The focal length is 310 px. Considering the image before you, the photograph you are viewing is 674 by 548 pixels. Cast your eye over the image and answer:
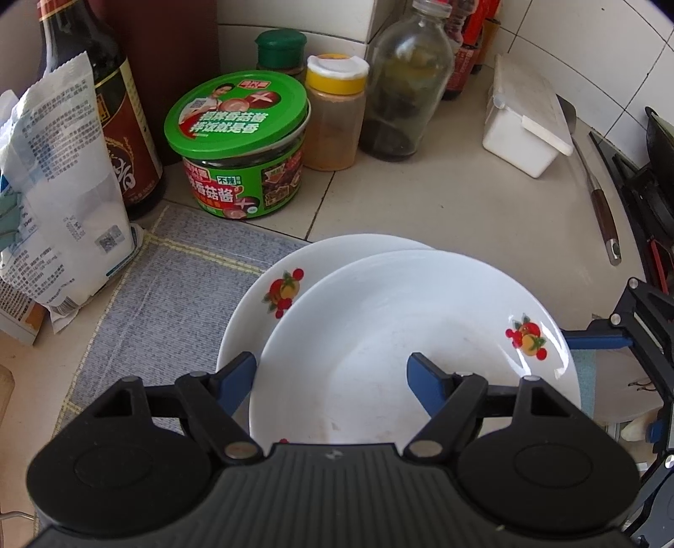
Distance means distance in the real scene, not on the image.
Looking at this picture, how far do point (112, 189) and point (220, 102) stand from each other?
98mm

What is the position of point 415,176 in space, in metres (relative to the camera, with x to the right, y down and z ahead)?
(0.079, -0.103, 0.287)

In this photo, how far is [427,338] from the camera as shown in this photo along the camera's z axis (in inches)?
6.17

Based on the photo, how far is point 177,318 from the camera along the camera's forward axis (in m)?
0.20

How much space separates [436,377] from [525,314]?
0.274 feet

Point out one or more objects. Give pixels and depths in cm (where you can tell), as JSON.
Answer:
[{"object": "grey checked cloth", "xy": [169, 287], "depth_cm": 20.5}, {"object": "white tiled wall", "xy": [590, 55]}]

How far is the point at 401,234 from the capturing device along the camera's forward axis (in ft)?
0.83

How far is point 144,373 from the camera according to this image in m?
0.18

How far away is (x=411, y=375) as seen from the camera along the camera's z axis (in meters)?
0.13

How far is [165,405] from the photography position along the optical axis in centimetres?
8.4

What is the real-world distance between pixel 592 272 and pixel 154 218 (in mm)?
453

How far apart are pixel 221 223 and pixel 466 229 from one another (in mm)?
212

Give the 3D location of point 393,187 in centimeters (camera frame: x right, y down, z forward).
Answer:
(5.4, -8.6, 27.5)

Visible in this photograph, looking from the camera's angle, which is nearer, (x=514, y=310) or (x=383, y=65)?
(x=514, y=310)

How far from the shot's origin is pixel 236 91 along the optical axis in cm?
19.4

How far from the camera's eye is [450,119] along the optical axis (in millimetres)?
352

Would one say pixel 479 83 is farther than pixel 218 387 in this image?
Yes

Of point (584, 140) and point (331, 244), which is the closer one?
point (331, 244)
